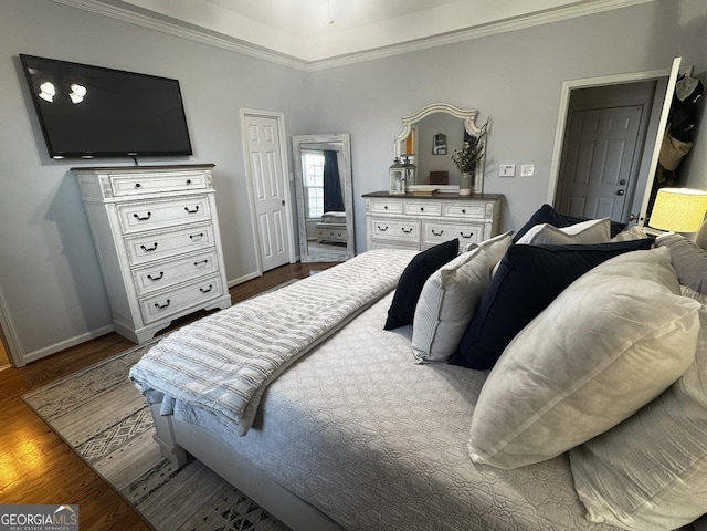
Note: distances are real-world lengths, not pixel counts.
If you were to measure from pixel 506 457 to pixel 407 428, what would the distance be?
0.83ft

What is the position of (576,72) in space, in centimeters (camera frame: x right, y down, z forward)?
(204, -177, 305)

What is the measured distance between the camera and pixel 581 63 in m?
3.02

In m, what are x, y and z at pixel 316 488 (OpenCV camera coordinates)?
(-0.11, 0.69, 1.03)

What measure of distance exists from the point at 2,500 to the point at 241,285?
8.64ft

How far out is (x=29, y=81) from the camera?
225 cm

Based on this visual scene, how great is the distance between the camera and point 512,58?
3281 mm

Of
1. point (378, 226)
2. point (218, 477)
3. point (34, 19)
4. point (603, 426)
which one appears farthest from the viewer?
point (378, 226)

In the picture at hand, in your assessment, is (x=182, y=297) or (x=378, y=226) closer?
(x=182, y=297)

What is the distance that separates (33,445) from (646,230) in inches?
155

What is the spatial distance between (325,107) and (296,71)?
563 mm

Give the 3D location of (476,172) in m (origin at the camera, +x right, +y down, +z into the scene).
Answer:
(1.37, -1.04, 3.70)

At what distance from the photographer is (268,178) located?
4238mm

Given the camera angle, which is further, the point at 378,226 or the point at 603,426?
the point at 378,226

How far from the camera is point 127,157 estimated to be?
2.83 metres

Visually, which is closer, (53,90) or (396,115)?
(53,90)

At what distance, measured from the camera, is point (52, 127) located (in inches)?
94.0

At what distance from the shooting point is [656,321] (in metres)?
0.61

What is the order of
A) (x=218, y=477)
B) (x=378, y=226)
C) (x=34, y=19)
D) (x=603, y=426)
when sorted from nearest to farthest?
(x=603, y=426) < (x=218, y=477) < (x=34, y=19) < (x=378, y=226)

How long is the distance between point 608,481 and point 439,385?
48cm

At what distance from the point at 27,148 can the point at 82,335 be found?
146 centimetres

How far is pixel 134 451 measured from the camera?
1696 mm

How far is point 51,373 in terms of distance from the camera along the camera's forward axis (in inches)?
93.6
